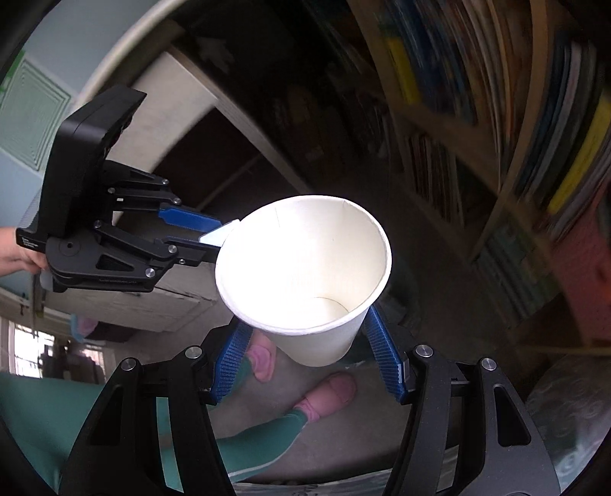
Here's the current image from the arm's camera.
(1) What's the distance from my viewpoint to pixel (272,247)?
a) 25.0 cm
b) 12.4 cm
Solution: b)
(2) Estimate the camera's range to pixel (222,100).
a) 33.3 cm
b) 15.5 cm
Solution: a)
(3) Less than 100 cm between the lens and pixel (237,429)?
a) Yes
b) No
Solution: a)
(4) Under 100 cm from the camera, pixel (471,287)?
a) Yes
b) No
Solution: a)
(5) In terms of distance from the camera, does pixel (380,211) exceed pixel (120,350)?
a) Yes
b) No
Solution: b)
(6) Let me know whether pixel (361,123) is farther from the camera than 30 cm.
a) Yes
b) No
Solution: a)
(7) what's the real distance pixel (361,123) to pixel (471,287)
a) 33.1 cm
b) 59.6 cm
Solution: b)
